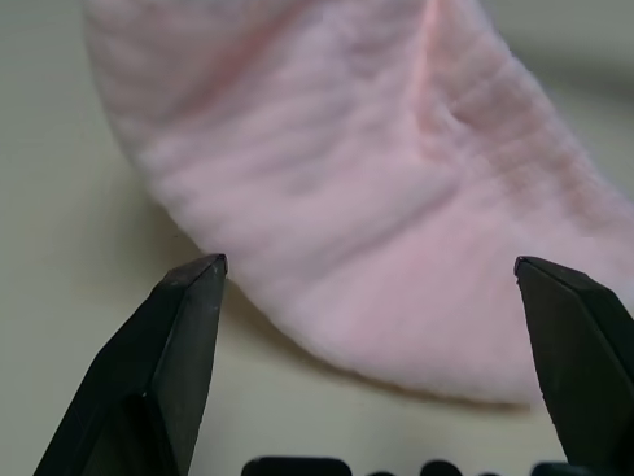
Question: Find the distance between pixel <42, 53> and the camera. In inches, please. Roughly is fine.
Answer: 19 in

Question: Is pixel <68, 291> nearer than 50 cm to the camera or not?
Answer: Yes

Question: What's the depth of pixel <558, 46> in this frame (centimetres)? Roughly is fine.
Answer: 49 cm

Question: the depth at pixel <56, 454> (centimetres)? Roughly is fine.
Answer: 7 cm

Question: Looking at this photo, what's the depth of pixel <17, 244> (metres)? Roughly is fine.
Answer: 0.28 m

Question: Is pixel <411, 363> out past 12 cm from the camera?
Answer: Yes

